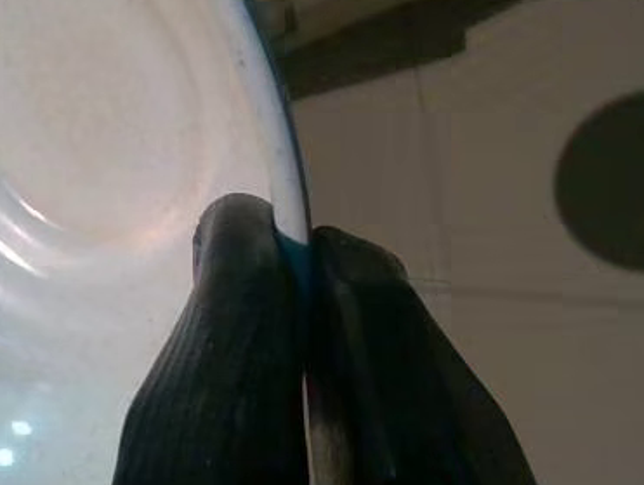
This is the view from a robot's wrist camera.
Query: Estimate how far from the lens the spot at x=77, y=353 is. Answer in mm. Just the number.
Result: 160
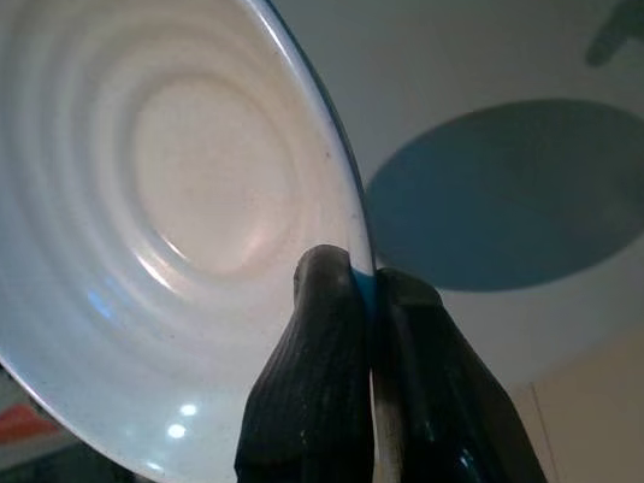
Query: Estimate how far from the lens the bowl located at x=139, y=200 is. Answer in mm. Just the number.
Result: 174
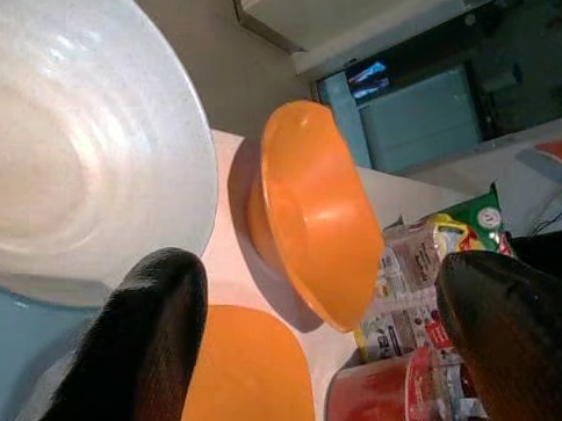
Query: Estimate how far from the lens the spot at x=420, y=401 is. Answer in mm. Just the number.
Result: 404
